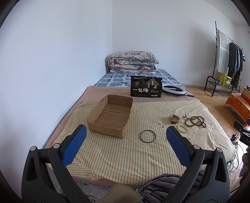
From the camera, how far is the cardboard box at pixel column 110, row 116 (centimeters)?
approx. 50.2 cm
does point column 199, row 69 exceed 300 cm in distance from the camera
no
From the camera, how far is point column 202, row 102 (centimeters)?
approx. 123.1 cm
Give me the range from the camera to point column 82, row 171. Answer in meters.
approx. 0.230 m
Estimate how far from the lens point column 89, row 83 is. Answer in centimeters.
approx. 86.7 cm
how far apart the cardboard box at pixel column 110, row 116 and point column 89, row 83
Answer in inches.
approx. 20.0 in
